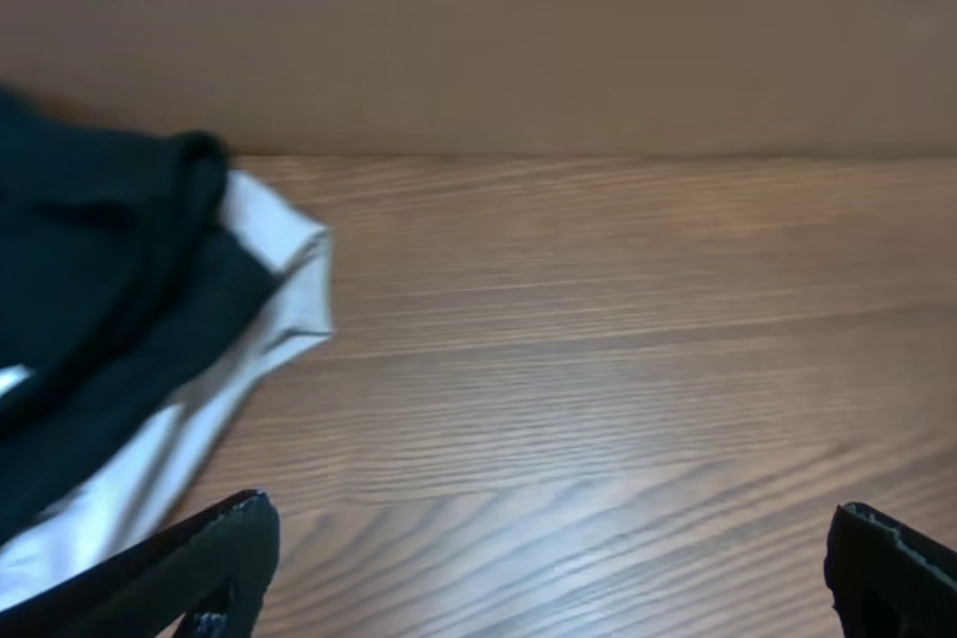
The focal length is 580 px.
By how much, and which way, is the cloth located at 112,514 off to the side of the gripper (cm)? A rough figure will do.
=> It's 17 cm to the left.
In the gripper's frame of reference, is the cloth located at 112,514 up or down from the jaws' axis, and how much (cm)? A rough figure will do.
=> Move 9 cm down.
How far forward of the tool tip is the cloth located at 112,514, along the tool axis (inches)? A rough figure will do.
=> The cloth located at 112,514 is 4 in ahead.
